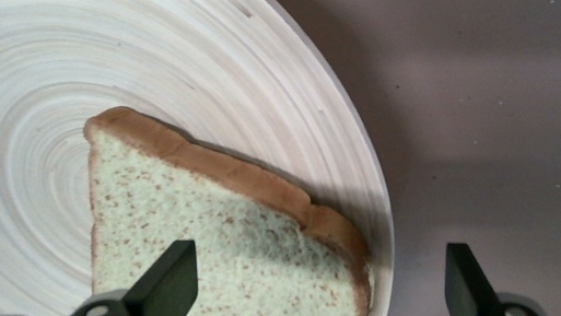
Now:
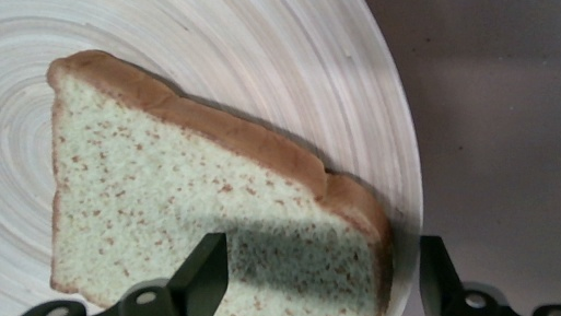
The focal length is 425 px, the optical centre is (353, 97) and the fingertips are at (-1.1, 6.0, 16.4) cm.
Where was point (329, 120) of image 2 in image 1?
[312, 161]
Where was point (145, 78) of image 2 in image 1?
[162, 128]
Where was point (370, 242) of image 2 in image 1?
[346, 264]
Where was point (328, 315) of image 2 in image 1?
out of view
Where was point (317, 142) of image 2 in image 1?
[304, 178]
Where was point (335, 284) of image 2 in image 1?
[322, 299]
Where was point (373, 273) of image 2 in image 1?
[351, 290]
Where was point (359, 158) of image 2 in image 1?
[338, 191]
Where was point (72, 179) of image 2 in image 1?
[106, 214]
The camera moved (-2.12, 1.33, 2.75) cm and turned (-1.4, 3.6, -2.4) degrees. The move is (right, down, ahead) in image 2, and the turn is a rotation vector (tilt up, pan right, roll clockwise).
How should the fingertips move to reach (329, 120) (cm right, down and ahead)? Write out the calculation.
Same point in image 1: (312, 161)
Lens distortion: small
Without the rotation = (312, 161) rotated by (1.4, -3.6, 2.4) degrees = (283, 149)
Shift in x = 283 - 329 = -46 px
Pixels from centre = 283 - 353 = -70 px
Depth = (focal length * move right - pixels from centre * move ahead) / shift = (425 * (-2.12) - (-70) * 2.75) / (-46) = (-901 - (-192.5)) / (-46) = -708.5 / (-46) = 15.4 cm
Right of the camera = (x - centre x) * depth / focal length = (329 - 353) * 15.4 / 425 = -0.9 cm
Down from the camera = (y - centre y) * depth / focal length = (120 - 97) * 15.4 / 425 = 0.8 cm
Offset = (right, down, depth) - fingertips = (-0.9, 0.8, 15.4) - (-1.1, 6.0, 16.4) = (0.2, -5.2, -1.0) cm
Would closing now pinch that exact spot? no
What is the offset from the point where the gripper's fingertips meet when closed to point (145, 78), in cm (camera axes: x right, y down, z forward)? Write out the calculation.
Same point in image 1: (162, 128)
Lens distortion: small
Without the rotation = (162, 128) rotated by (1.4, -3.6, 2.4) degrees = (128, 110)
Shift in y = 110 - 78 = 32 px
Pixels from centre = 110 - 97 = 13 px
Depth = (focal length * move down - pixels from centre * move ahead) / shift = (425 * 1.33 - 13 * 2.75) / 32 = (565.25 - 35.75) / 32 = 529.5 / 32 = 16.5 cm
Right of the camera = (x - centre x) * depth / focal length = (145 - 353) * 16.5 / 425 = -8.1 cm
Down from the camera = (y - centre y) * depth / focal length = (78 - 97) * 16.5 / 425 = -0.7 cm
Offset = (right, down, depth) - fingertips = (-8.1, -0.7, 16.5) - (-1.1, 6.0, 16.4) = (-7.0, -6.7, 0.1) cm
Would closing now pinch that exact spot? no
